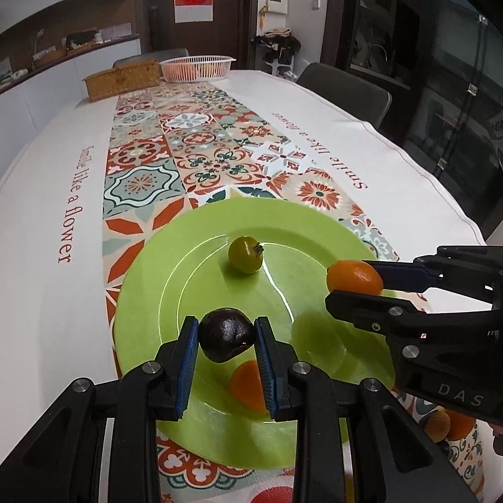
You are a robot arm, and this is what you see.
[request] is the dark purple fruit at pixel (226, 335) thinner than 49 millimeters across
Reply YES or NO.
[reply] YES
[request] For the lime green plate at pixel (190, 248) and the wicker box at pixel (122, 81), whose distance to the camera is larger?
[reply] The wicker box
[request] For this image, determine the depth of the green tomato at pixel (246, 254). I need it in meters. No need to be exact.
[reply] Approximately 0.17 meters
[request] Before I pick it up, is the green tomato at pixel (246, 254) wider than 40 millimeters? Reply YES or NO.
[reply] NO
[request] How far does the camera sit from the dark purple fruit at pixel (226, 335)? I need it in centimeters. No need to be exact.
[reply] Approximately 11 centimeters
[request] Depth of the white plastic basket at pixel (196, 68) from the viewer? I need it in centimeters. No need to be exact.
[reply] Approximately 58 centimeters
